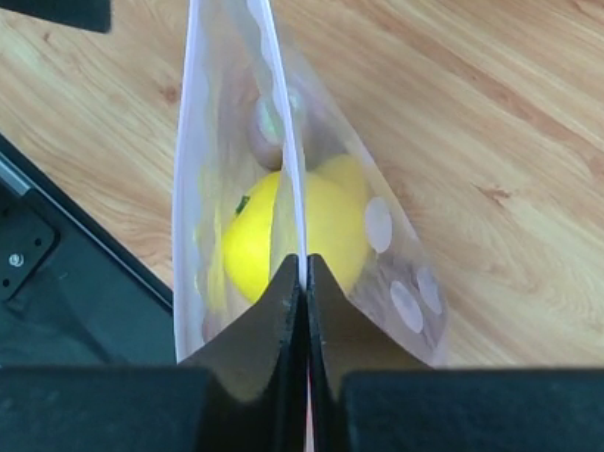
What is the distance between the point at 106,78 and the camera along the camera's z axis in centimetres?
46.8

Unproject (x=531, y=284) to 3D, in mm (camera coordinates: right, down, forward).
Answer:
(157, 40, 390)

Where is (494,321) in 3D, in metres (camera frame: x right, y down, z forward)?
(0.131, 0.065, 0.391)

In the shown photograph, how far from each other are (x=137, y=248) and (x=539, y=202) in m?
0.299

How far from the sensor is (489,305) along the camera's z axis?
393 mm

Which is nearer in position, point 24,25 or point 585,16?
point 585,16

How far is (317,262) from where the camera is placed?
5.46 inches

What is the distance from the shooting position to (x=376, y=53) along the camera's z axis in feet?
1.412

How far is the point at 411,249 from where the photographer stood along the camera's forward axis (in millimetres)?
404

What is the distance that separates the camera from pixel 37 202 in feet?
1.512

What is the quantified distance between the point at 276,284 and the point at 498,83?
1.135 feet

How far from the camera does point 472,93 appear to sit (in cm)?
41.4

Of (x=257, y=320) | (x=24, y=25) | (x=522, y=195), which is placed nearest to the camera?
(x=257, y=320)

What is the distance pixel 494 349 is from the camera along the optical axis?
38.9 centimetres

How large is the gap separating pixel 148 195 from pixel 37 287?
0.113 m

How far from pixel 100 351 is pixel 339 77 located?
0.275 meters

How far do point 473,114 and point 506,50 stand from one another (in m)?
0.054

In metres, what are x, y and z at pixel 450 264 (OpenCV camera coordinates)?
(0.104, 0.027, 0.401)

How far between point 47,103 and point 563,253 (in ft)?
1.376

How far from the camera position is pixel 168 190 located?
446 millimetres

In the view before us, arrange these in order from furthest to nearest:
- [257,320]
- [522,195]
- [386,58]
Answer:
[386,58] → [522,195] → [257,320]

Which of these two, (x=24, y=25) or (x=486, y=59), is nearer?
(x=486, y=59)

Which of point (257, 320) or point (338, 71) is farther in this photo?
point (338, 71)
